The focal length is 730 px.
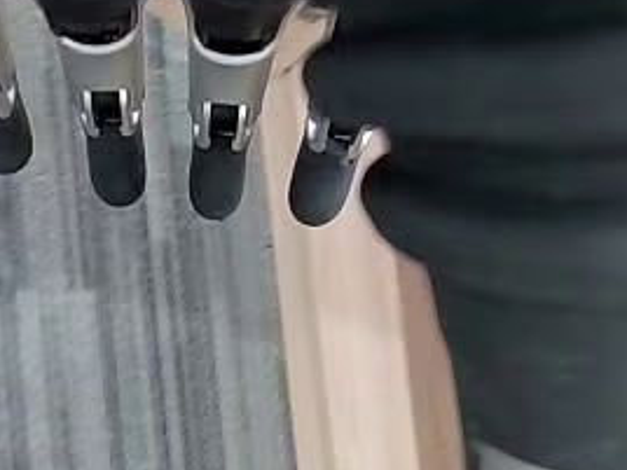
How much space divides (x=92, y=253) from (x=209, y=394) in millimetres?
179

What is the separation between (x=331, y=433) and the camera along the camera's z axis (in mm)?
703

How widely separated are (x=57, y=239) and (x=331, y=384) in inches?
11.59

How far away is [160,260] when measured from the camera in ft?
2.324

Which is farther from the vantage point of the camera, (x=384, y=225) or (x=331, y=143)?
(x=331, y=143)

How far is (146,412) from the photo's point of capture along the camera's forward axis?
2.162 ft

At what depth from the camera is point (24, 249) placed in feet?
2.056

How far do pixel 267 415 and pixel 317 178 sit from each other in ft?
1.964

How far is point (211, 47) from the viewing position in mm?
154

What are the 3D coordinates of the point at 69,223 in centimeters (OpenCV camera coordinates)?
(-22.2, -1.4, 65.9)

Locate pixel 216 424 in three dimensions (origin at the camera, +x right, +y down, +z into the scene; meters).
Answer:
(-0.092, 0.184, 0.702)

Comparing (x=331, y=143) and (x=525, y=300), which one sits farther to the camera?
(x=331, y=143)

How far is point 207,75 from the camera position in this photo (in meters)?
0.163

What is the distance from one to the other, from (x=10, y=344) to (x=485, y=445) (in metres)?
0.589

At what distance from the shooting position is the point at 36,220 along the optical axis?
64.0cm

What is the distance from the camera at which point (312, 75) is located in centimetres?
7.6

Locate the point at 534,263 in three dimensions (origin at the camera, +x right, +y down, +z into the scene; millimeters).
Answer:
(18, 3, 66)

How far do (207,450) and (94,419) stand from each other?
0.122 meters

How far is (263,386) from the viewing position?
0.746m
